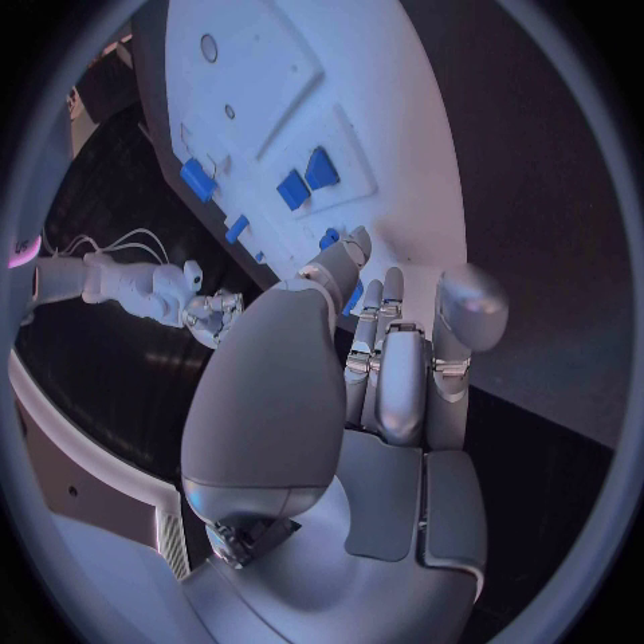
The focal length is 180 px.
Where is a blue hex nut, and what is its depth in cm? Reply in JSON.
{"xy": [294, 191], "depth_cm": 12.9}
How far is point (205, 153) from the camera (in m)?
0.150
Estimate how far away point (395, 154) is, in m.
0.083
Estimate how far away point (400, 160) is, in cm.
8.4
